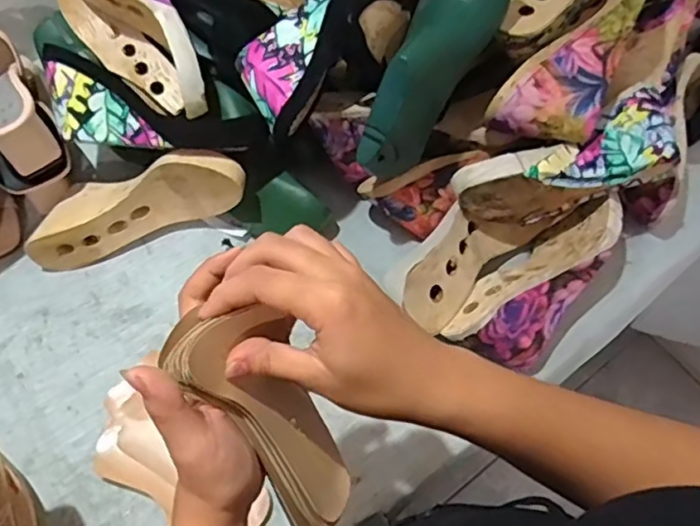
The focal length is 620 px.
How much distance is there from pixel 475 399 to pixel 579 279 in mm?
312

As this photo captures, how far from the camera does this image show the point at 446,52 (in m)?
0.53

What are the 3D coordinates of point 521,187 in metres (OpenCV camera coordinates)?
(0.157, -0.069, 0.565)

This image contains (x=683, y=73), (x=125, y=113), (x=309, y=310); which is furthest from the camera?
(x=683, y=73)

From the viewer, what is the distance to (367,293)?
0.993 ft

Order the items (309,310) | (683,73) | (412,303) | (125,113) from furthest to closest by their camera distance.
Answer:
(683,73) > (125,113) > (412,303) > (309,310)

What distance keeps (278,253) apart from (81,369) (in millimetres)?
382

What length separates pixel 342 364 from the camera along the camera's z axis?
0.964ft

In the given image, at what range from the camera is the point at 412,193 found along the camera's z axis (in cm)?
61.4

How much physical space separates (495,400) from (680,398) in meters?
1.26

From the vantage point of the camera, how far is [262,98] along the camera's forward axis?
549 mm

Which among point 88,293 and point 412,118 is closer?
point 412,118

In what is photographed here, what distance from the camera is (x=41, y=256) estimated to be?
618 mm

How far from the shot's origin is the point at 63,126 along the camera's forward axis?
0.61 metres

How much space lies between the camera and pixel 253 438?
1.077ft

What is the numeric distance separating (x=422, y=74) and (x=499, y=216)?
16.7cm

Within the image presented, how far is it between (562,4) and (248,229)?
0.38 m

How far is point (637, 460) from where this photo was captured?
12.69 inches

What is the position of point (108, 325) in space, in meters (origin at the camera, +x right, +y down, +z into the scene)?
(-0.244, 0.063, 0.619)

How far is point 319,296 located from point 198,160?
337 millimetres

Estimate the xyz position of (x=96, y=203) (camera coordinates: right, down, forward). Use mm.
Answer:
(-257, -61, 621)

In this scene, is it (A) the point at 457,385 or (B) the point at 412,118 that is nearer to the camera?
(A) the point at 457,385

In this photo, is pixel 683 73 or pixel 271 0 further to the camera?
pixel 683 73
